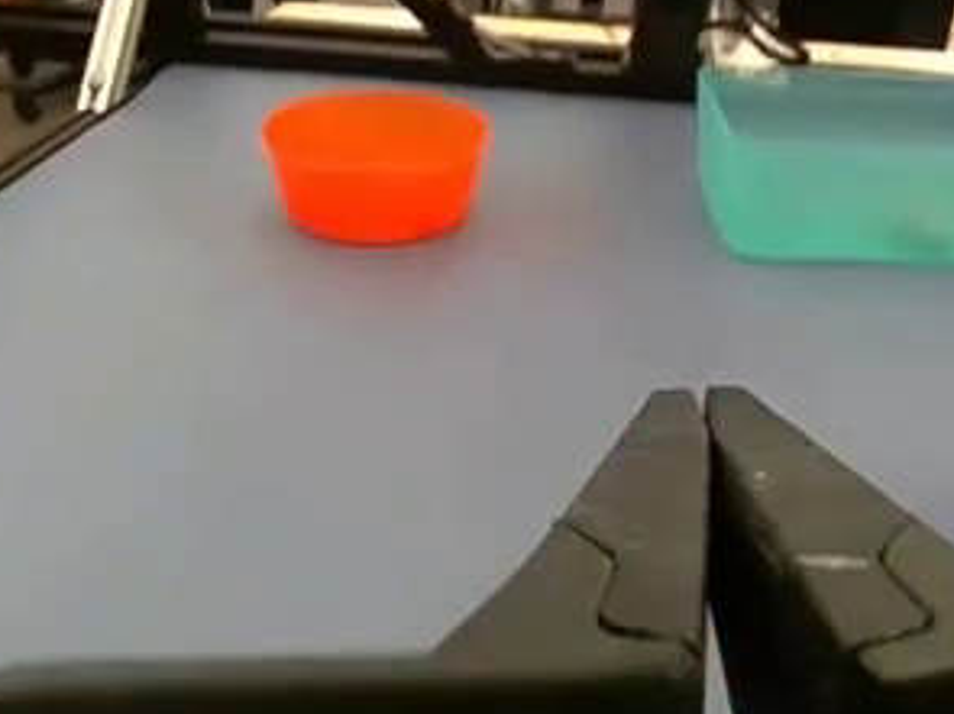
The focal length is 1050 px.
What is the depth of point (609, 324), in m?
0.46
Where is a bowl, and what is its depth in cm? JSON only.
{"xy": [409, 137], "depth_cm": 59.7}
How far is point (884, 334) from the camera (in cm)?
46.7
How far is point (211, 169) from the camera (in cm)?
59.5
